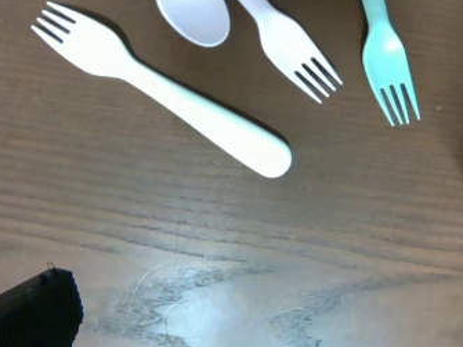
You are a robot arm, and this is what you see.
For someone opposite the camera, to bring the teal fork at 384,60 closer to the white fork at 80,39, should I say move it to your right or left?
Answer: right
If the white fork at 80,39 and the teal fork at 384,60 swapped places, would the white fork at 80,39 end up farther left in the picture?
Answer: no
